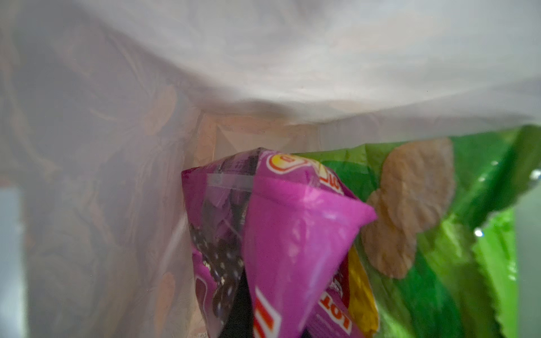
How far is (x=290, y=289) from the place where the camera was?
0.193 feet

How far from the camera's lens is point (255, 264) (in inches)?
2.67

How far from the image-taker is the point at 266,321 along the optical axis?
59 millimetres

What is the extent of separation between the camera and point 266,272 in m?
0.062

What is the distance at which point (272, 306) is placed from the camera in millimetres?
59

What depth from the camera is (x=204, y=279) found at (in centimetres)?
11.3

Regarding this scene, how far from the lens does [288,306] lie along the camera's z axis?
0.059 metres

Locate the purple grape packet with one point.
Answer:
[292,234]

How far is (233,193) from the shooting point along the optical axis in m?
0.089
